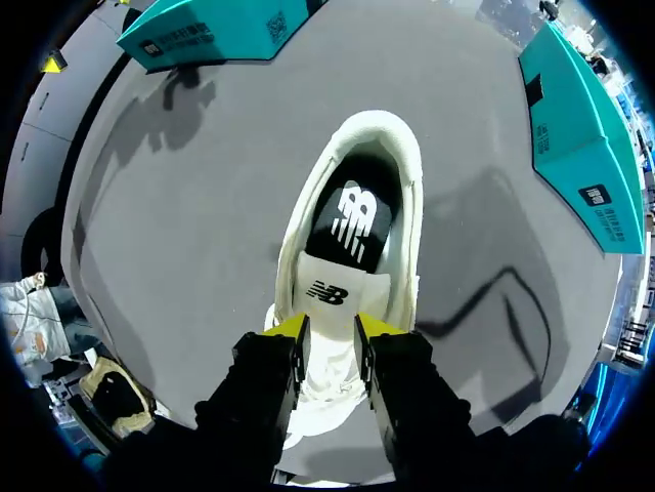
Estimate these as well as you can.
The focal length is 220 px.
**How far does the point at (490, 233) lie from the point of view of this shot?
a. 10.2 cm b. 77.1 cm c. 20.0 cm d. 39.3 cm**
c

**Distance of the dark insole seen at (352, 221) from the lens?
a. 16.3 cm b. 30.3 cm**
a

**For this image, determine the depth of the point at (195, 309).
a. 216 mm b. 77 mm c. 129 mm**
a

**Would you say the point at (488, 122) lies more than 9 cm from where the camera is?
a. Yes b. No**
a

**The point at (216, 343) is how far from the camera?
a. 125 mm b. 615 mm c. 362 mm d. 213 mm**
d

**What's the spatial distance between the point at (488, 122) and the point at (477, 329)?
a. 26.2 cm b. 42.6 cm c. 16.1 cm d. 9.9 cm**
a

